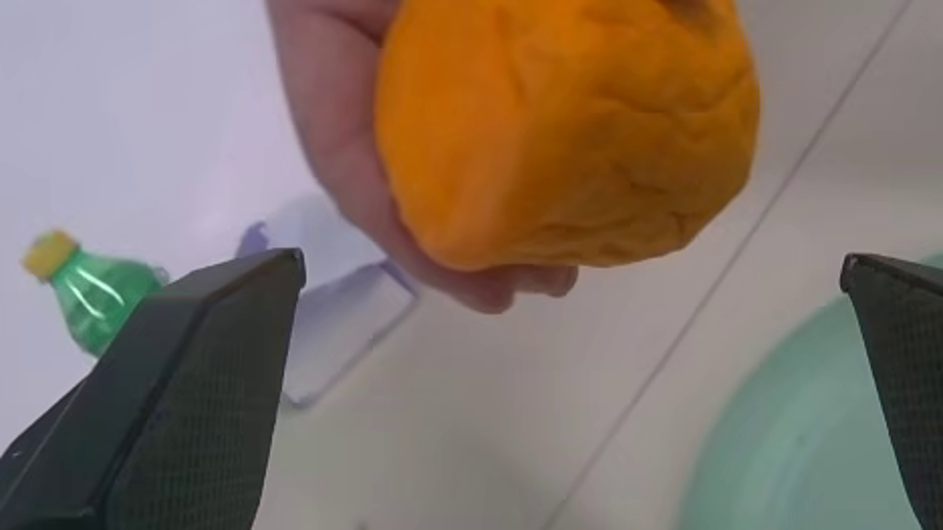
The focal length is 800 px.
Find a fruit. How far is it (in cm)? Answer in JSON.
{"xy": [563, 99], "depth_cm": 11.1}
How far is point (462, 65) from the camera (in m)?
0.126
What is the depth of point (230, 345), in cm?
8.0
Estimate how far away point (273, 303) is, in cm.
9.5
